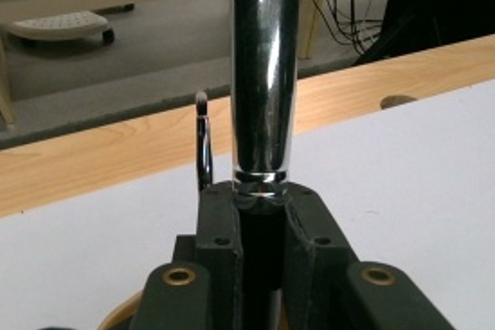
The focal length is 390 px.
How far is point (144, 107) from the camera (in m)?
1.37
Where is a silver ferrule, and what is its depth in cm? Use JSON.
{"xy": [265, 2], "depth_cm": 7.9}
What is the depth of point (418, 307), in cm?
6.2
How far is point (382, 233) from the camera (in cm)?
24.7
